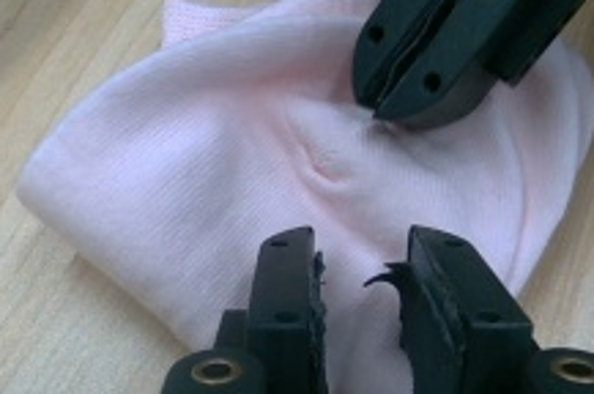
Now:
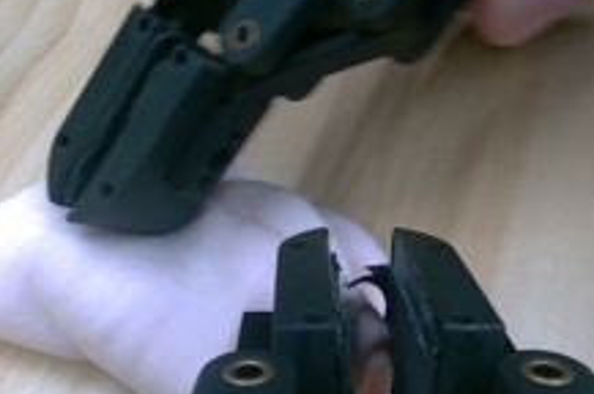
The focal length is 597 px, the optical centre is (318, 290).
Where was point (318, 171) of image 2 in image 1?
hidden
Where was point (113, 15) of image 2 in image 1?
out of view
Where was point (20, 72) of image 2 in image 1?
out of view
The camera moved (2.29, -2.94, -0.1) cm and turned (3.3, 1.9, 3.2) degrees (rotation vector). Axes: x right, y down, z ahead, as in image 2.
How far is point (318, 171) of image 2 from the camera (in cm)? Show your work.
Match in image 1: hidden, so can't triangulate
Depth by eye ≈ 16.0 cm
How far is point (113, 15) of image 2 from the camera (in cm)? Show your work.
Match in image 1: out of view, so can't triangulate
Depth by eye ≈ 19.1 cm
